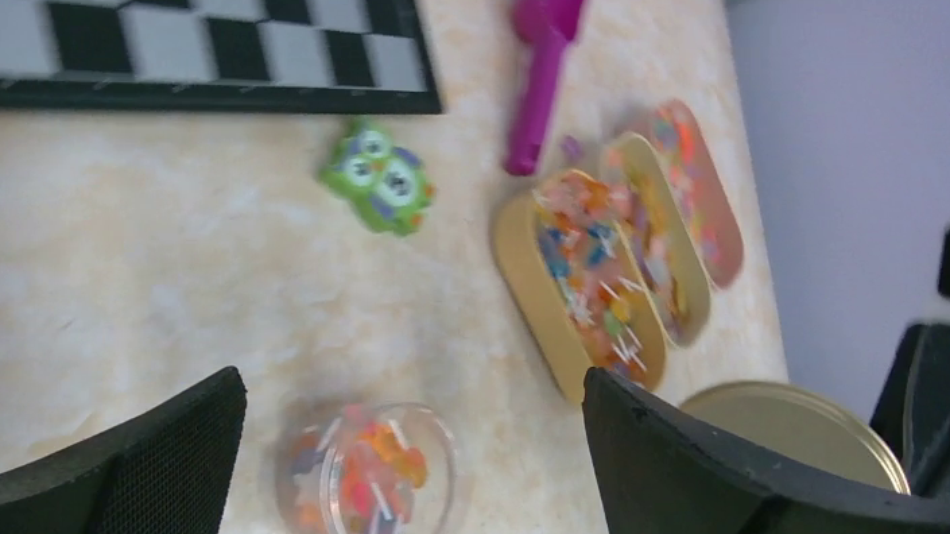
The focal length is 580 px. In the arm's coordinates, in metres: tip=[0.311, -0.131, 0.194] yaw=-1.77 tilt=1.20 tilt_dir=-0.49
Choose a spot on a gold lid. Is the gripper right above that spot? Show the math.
Gold lid: pixel (771, 413)
Going straight down, the gripper lands at: (197, 412)
Offset right in the picture ≈ 0.138 m
Offset up in the picture ≈ -0.004 m
Picture right, in the arm's axes = (cos(yaw), sin(yaw)) = (cos(-1.77), sin(-1.77)) = (-0.198, -0.980)
Picture up, in the arm's axes = (-sin(yaw), cos(yaw)) = (0.980, -0.198)
Move = offset right × picture right + offset up × picture up = 0.138 × (-0.198, -0.980) + (-0.004) × (0.980, -0.198) = (-0.031, -0.134) m
Goal = tip + move = (0.311, -0.131) + (-0.031, -0.134) = (0.280, -0.265) m
Distance to move = √((-0.031)² + (-0.134)²) = 0.138 m
Lined up (within 0.02 m)? 0.138 ≥ 0.02, so no
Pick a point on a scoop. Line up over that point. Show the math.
Scoop: pixel (549, 19)
Going straight down, the gripper lands at: (197, 412)
Offset right in the picture ≈ 0.228 m
Offset up in the picture ≈ 0.312 m
Picture right, in the arm's axes = (cos(yaw), sin(yaw)) = (cos(-1.77), sin(-1.77)) = (-0.198, -0.980)
Picture up, in the arm's axes = (-sin(yaw), cos(yaw)) = (0.980, -0.198)
Move = offset right × picture right + offset up × picture up = 0.228 × (-0.198, -0.980) + 0.312 × (0.980, -0.198) = (0.261, -0.285) m
Goal = tip + move = (0.311, -0.131) + (0.261, -0.285) = (0.572, -0.416) m
Distance to move = √(0.261² + (-0.285)²) = 0.386 m
Lined up to begin with (within 0.02 m)? 0.386 ≥ 0.02, so no
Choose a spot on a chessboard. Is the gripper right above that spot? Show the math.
Chessboard: pixel (192, 46)
Going straight down, the gripper lands at: (197, 412)
Offset right in the picture ≈ -0.029 m
Offset up in the picture ≈ 0.180 m
Picture right, in the arm's axes = (cos(yaw), sin(yaw)) = (cos(-1.77), sin(-1.77)) = (-0.198, -0.980)
Picture up, in the arm's axes = (-sin(yaw), cos(yaw)) = (0.980, -0.198)
Move = offset right × picture right + offset up × picture up = -0.029 × (-0.198, -0.980) + 0.180 × (0.980, -0.198) = (0.182, -0.007) m
Goal = tip + move = (0.311, -0.131) + (0.182, -0.007) = (0.493, -0.138) m
Distance to move = √(0.182² + (-0.007)²) = 0.182 m
Lined up (within 0.02 m)? 0.182 ≥ 0.02, so no
